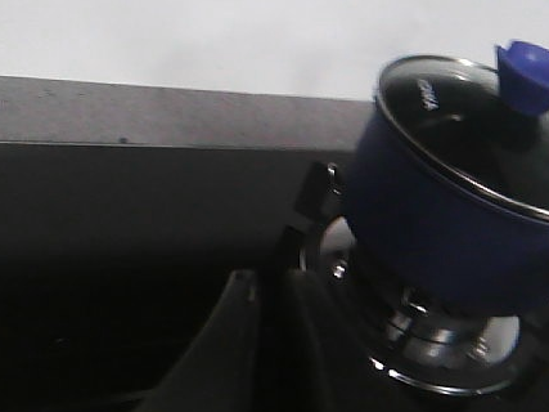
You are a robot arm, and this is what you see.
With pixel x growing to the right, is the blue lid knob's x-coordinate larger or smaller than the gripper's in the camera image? Larger
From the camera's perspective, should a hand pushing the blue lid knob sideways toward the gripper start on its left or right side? Right
